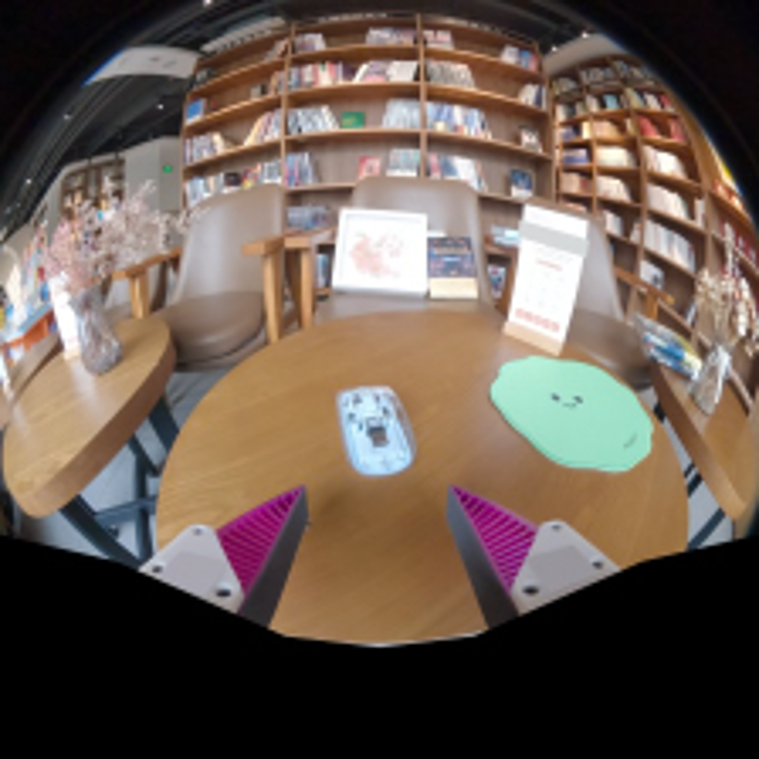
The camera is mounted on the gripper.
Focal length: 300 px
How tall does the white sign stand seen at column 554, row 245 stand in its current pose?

Roughly 20.9 cm

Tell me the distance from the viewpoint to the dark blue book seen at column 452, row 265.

Roughly 88.2 cm

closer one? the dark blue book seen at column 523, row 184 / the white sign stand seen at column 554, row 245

The white sign stand

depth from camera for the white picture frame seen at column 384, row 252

Roughly 89.9 cm

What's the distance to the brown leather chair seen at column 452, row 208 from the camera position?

Roughly 89.9 cm

